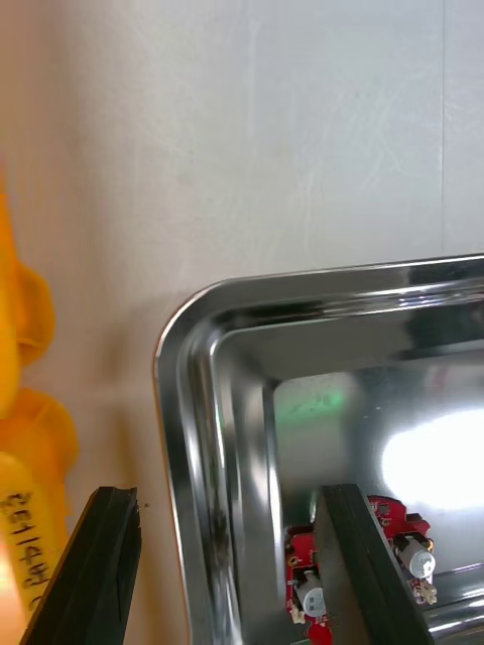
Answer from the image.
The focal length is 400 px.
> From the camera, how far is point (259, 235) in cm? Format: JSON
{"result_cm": 19.4}
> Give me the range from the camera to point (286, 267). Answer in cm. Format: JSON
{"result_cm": 19.9}
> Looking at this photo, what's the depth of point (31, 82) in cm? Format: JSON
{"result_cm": 16.7}
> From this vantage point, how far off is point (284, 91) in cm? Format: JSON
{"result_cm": 18.3}
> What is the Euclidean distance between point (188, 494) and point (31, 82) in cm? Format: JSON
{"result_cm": 19.2}
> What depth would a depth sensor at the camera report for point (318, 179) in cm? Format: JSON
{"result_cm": 19.3}
